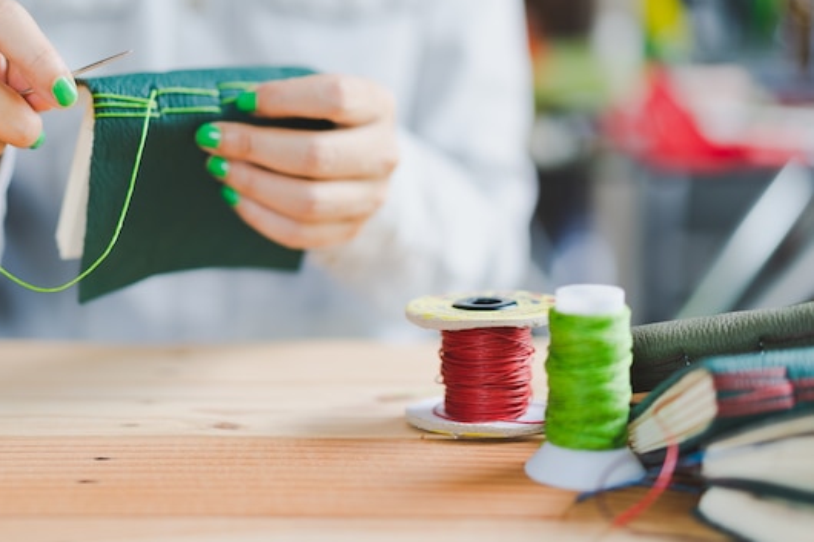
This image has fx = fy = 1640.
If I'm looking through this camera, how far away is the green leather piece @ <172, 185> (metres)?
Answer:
0.679
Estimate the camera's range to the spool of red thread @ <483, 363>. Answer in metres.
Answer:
0.597
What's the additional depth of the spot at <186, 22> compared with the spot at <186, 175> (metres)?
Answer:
0.179
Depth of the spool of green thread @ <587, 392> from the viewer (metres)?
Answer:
0.559
